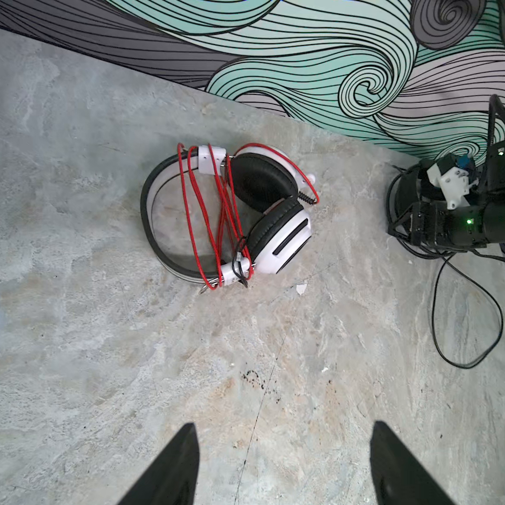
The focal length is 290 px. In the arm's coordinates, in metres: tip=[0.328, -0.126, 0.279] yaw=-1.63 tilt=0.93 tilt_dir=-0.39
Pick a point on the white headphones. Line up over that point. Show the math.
White headphones: pixel (268, 181)
Spot straight below the gripper: (183, 410)
Error right in the image ≈ 0.065 m
Error up in the image ≈ 0.250 m
Image right, in the arm's axes = (cos(yaw), sin(yaw)) = (cos(-1.63), sin(-1.63)) = (-0.059, -0.998)
Image up, in the arm's axes = (-sin(yaw), cos(yaw)) = (0.998, -0.059)
Move = error right · image right + error up · image up = 0.065 · (-0.059, -0.998) + 0.250 · (0.998, -0.059) = (0.246, -0.080) m
Goal = tip + move = (0.328, -0.126) + (0.246, -0.080) = (0.574, -0.206) m
Distance to move = √(0.246² + (-0.080)²) = 0.259 m
Lined up before moving (within 0.02 m)? 0.259 ≥ 0.02, so no
